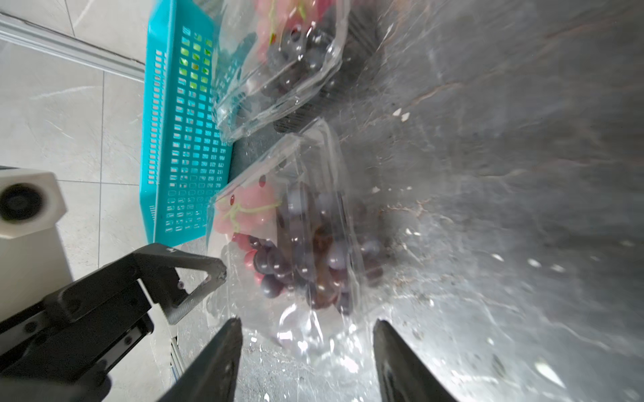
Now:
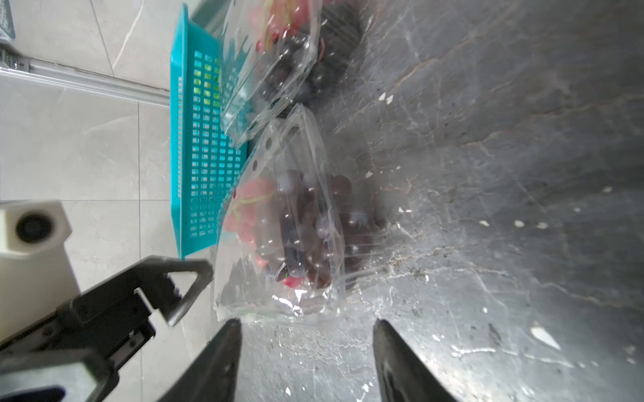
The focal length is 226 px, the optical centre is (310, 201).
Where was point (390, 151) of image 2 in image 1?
[401, 169]
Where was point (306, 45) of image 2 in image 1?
[328, 49]
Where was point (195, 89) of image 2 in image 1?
[181, 70]
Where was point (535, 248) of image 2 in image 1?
[548, 289]
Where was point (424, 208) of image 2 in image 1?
[434, 234]
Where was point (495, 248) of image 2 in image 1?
[507, 283]
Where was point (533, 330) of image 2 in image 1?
[538, 366]
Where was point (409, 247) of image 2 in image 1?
[414, 270]
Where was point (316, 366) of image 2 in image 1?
[301, 375]
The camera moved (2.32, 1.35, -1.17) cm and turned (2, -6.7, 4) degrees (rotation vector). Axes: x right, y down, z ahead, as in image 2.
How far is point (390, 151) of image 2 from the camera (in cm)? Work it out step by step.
In image 1: (401, 169)
Lens distortion: small
Corrected for the turn = (401, 169) rotated by (-2, 6.7, -4) degrees = (430, 168)
Parallax in x = 430 - 390 = 40 px
Pixels from centre = 430 - 310 = 120 px
Depth = (focal length * move right - pixels from centre * move ahead) / parallax = (226 * 2.32 - 120 * (-1.17)) / 40 = (524.32 - (-140.4)) / 40 = 664.72 / 40 = 16.6 cm
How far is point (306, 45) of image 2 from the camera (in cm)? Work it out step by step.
In image 1: (328, 49)
Lens distortion: small, but non-square pixels can throw off triangulation
Estimated depth ~ 14.2 cm
